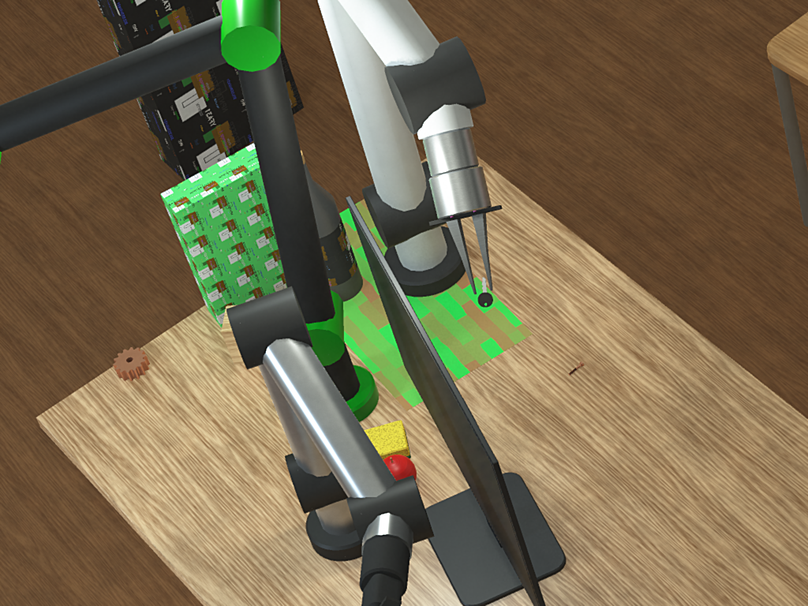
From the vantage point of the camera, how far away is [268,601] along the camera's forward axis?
4.484 meters

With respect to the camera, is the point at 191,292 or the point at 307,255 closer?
the point at 307,255

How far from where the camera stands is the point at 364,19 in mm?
4267

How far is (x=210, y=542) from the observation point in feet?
15.078

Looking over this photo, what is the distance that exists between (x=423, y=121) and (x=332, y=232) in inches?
22.54

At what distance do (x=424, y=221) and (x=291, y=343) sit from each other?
61.0 centimetres

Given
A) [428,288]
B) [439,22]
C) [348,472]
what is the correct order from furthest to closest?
[439,22], [428,288], [348,472]

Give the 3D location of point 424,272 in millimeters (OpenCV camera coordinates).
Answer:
(33, -49, 4846)

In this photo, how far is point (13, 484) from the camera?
586.7cm

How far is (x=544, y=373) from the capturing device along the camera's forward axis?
4.675 meters

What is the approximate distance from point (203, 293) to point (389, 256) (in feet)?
1.020

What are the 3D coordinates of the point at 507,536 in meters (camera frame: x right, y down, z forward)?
(0.144, 0.323, 4.136)

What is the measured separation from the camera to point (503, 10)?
6517 mm

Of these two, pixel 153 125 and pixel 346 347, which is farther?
pixel 153 125

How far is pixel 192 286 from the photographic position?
20.144 ft

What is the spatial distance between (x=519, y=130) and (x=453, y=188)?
1999 mm

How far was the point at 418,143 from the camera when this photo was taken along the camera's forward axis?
6282mm

